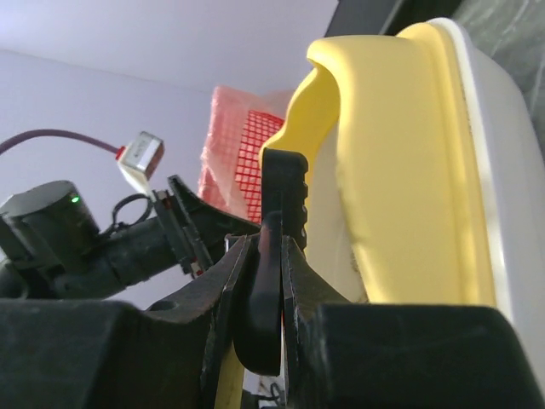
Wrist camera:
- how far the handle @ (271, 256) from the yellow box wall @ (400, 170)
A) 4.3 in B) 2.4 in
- A) 4.3 in
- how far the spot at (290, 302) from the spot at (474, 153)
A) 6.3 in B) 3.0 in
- A) 6.3 in
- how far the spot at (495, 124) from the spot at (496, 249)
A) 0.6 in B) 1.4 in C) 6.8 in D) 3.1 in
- D) 3.1 in
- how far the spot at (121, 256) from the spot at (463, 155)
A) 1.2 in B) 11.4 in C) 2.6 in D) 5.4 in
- B) 11.4 in
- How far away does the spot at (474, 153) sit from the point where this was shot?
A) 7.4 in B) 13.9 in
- A) 7.4 in
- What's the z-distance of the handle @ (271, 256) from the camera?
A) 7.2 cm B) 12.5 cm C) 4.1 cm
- B) 12.5 cm
